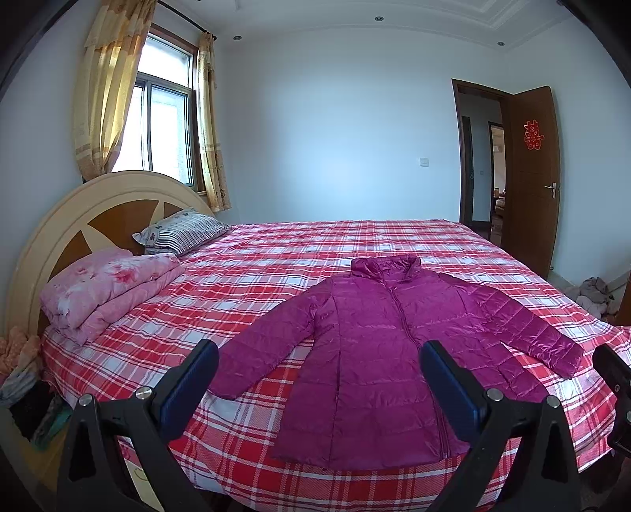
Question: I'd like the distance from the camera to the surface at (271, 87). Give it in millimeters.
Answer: 1913 millimeters.

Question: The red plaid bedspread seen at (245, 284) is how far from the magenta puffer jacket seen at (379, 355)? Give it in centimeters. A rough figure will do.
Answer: 52 centimeters.

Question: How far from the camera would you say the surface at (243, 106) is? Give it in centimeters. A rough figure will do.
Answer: 201 centimeters.

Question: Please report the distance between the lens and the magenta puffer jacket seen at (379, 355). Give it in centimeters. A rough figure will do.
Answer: 41 centimeters.

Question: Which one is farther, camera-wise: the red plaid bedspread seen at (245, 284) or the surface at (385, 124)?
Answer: The surface at (385, 124).

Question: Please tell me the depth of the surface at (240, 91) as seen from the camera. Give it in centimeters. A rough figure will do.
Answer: 194 centimeters.

